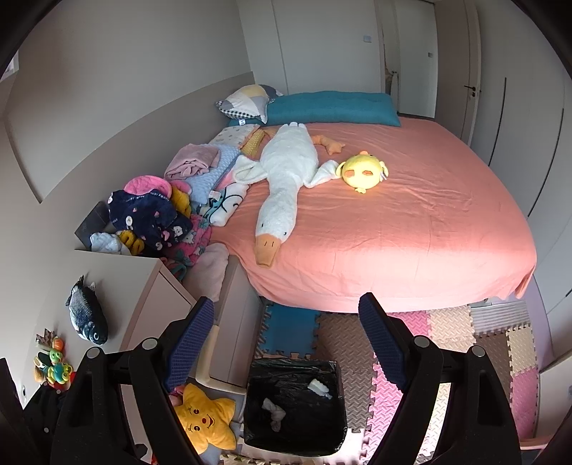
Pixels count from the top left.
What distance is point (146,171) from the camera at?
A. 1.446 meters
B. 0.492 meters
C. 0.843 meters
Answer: C.
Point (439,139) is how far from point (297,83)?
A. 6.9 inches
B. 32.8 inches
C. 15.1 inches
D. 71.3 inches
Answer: D.
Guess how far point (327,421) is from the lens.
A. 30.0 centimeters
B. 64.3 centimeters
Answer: B.
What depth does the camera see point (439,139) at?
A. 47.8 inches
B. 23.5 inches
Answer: A.
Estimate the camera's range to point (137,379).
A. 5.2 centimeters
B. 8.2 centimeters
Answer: A.
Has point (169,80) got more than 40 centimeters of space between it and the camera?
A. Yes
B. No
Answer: A.
